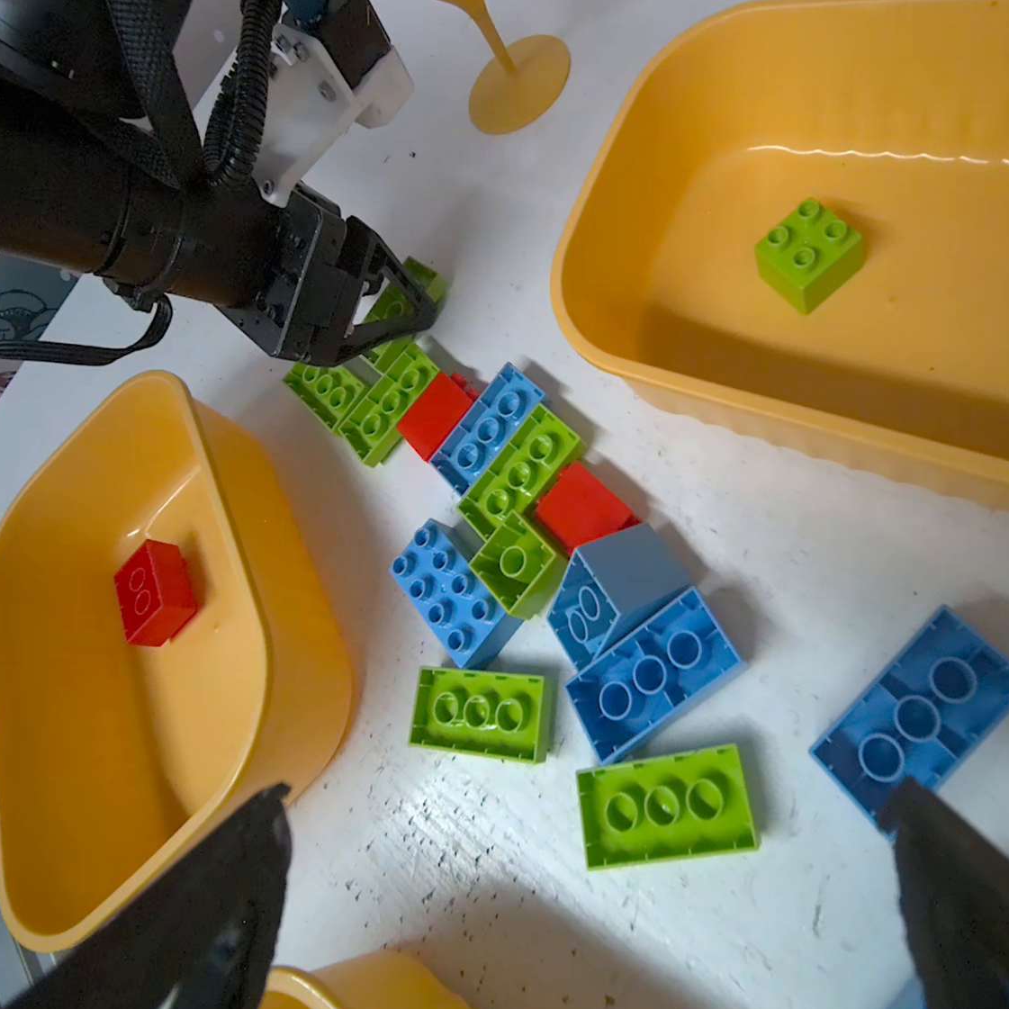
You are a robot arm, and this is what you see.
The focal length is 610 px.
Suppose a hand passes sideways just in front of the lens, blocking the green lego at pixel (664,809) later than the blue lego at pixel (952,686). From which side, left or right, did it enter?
right
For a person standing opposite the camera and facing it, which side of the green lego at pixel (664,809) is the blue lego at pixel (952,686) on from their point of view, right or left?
left
